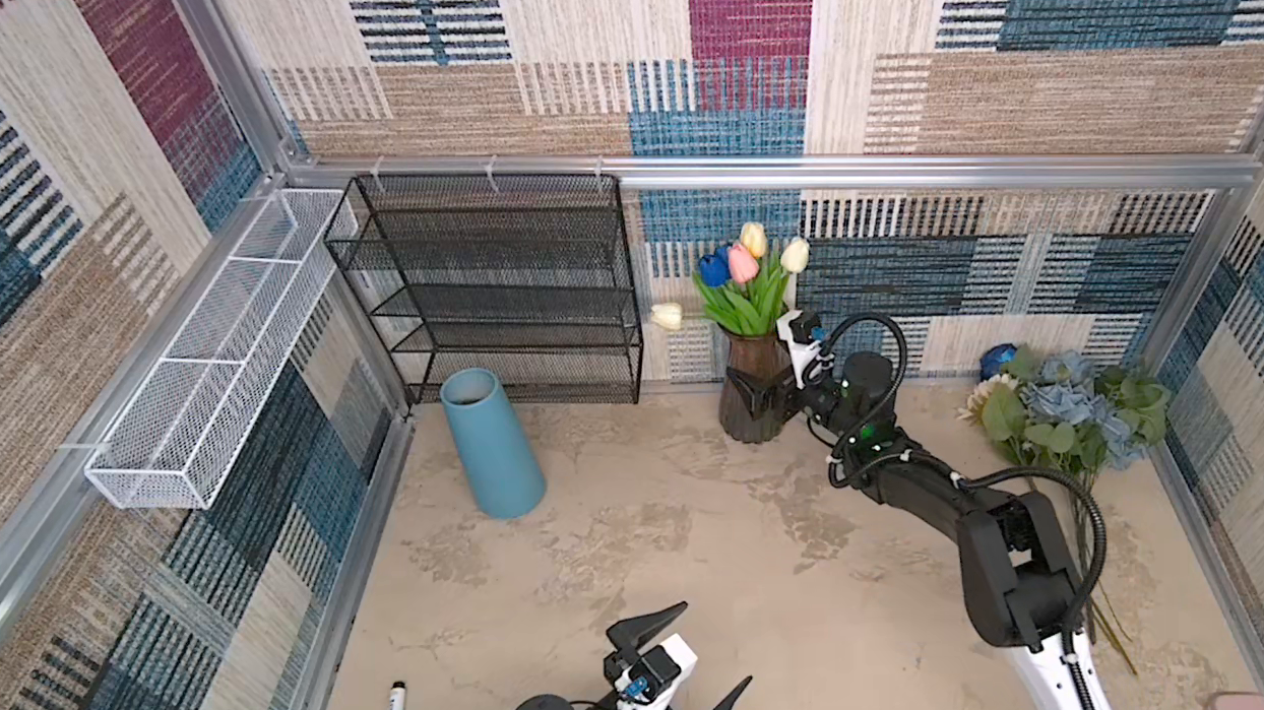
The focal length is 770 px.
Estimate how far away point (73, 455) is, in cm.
63.7
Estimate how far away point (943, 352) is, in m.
1.255
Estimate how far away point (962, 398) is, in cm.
119.8
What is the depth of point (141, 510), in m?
0.728
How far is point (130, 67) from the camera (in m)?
0.731
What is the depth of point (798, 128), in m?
0.951
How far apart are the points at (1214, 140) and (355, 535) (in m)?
1.283
